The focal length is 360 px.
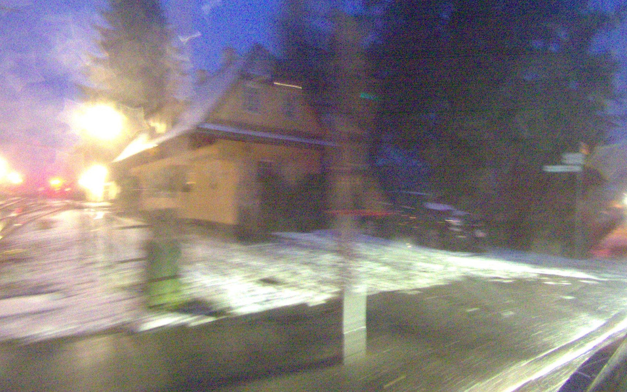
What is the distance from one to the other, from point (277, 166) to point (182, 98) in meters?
10.7

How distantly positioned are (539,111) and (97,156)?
43958 millimetres

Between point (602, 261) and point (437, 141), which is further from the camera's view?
point (437, 141)

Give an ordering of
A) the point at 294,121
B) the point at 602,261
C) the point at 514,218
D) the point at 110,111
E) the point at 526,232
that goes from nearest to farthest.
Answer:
the point at 602,261 → the point at 526,232 → the point at 514,218 → the point at 294,121 → the point at 110,111

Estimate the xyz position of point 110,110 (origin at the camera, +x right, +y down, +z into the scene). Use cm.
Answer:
(-2234, -907, 3832)

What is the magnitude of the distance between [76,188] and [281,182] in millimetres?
6777

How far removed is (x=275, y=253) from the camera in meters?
8.79

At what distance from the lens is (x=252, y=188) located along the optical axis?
47.9ft

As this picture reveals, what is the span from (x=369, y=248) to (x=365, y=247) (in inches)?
5.2

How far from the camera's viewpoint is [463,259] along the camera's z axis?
8593mm

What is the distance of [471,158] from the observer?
50.1 ft

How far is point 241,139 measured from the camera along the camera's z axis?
14.0m

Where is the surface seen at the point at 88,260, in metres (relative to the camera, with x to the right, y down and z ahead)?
(-4.71, 1.31, 7.29)

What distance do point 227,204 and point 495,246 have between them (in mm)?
9899

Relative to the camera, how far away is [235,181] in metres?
14.1

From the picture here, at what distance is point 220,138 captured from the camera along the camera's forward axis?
13747 millimetres

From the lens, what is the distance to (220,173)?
15357mm

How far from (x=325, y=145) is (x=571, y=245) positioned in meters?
9.62

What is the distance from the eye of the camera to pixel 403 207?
451 inches

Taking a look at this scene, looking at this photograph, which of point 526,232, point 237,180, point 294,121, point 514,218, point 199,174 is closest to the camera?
point 526,232

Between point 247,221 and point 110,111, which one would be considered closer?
point 247,221

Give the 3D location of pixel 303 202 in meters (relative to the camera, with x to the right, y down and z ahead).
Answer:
(-0.38, 0.24, 13.22)
